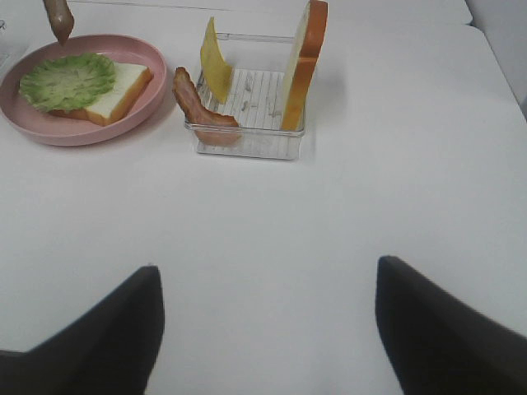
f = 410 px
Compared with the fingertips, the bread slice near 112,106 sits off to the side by 17.2 cm left.
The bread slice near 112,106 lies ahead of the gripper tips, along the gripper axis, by 39.6 cm.
